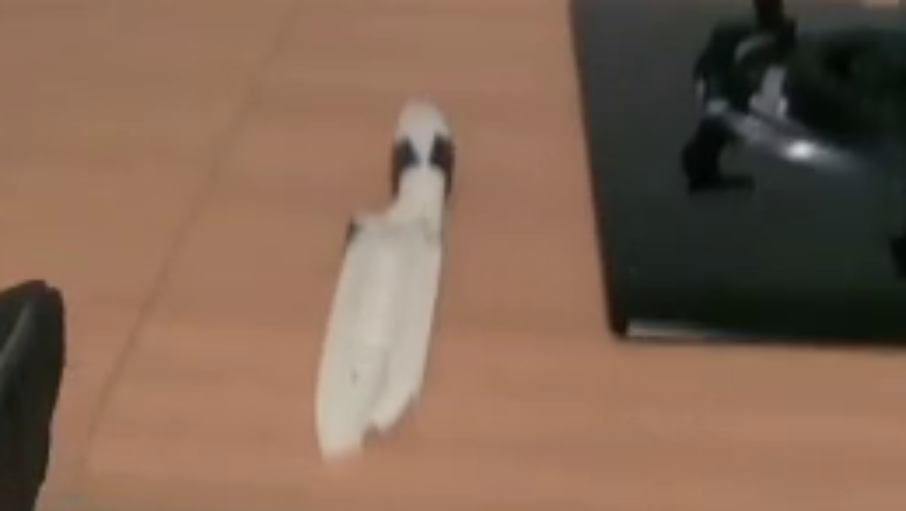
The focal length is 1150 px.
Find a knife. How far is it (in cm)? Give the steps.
Pixel: (390, 278)
Edge pixels: (341, 273), (433, 290)
Size in pixels = sqrt((433 - 341)**2 + (290 - 273)**2) = 94 px
Real size ~ 4.2 cm
Distance from the camera = focal length * real size / size in pixels = 1150 * 4.2 / 94 = 51.4 cm
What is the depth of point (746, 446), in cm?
44.1
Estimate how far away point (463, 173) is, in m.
0.611
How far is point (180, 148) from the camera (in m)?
0.628
